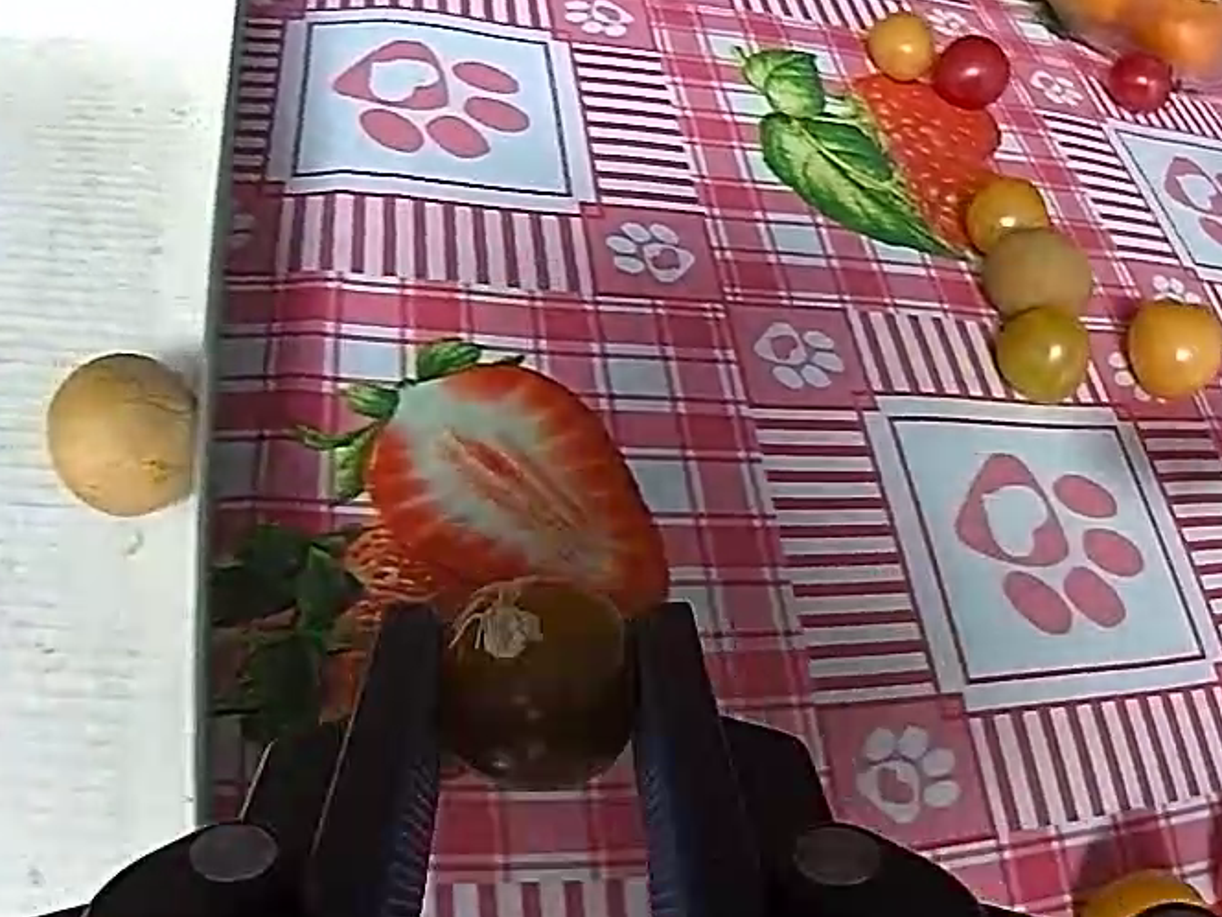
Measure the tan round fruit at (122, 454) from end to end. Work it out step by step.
Real size ≈ 2.6 cm
Opposite edges: (122, 354), (122, 516)
Apparent size = 516 − 354 = 162 px
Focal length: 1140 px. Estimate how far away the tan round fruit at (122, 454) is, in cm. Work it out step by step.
Distance = focal length × real size / apparent size = 1140 × 2.6 / 162 = 18.3 cm
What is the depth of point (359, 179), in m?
0.250
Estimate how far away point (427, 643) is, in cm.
11.0
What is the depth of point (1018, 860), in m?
0.173
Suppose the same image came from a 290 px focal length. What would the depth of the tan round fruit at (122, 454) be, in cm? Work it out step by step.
Distance = focal length × real size / apparent size = 290 × 2.6 / 162 = 4.7 cm
